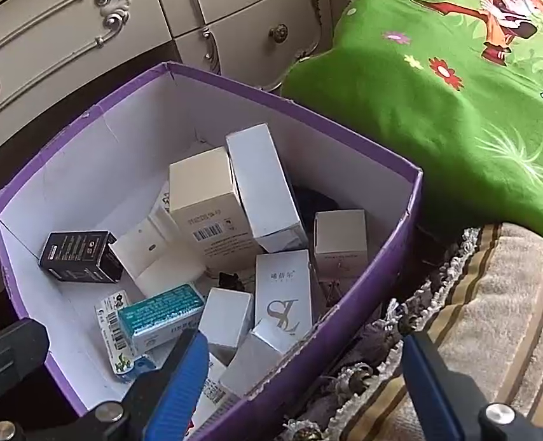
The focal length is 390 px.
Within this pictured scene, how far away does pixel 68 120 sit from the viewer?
432 millimetres

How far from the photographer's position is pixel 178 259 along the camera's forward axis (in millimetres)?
345

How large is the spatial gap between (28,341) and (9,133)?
14.85 inches

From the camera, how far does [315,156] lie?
1.004 ft

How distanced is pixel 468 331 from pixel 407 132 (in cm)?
16.4

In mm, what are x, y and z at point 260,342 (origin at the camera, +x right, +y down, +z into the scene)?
(-8, 83, 259)

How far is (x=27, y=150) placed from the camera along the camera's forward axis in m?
0.418

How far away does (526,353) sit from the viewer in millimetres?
110

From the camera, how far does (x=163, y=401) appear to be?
0.080 m

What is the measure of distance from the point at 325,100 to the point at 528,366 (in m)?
0.252

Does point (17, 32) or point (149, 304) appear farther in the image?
point (17, 32)

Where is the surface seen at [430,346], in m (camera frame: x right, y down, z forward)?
(0.042, 0.033, 0.094)

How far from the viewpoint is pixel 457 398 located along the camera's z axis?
0.240 feet

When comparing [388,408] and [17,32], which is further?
[17,32]

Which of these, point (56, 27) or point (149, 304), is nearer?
point (149, 304)

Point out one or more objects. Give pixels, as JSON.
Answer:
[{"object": "striped cushion", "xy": [526, 405]}]

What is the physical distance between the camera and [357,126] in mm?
285

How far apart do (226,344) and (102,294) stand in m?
0.156
